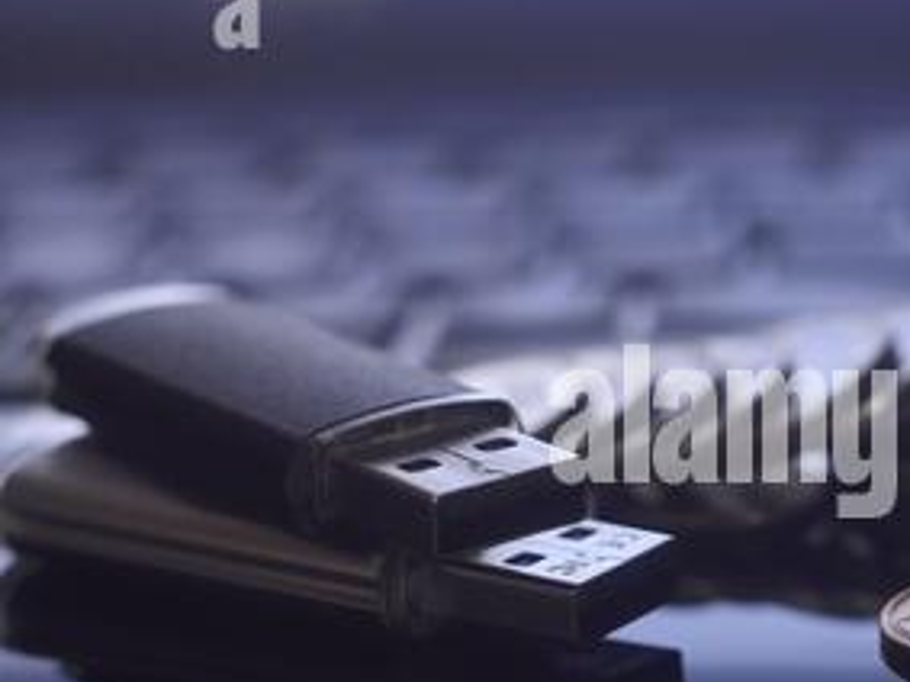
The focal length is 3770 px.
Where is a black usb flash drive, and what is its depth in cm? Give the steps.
Position in the image: (300, 419)
Endpoints: (43, 336), (577, 509)
Size in the image = √((577 − 43)² + (509 − 336)²) = 561 px
Real size ≈ 4.2 cm
Depth = focal length × real size ÷ size in the image = 3770 × 4.2 ÷ 561 = 28.2 cm
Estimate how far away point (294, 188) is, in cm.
41.6
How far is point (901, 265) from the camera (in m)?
0.381
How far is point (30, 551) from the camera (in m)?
0.292
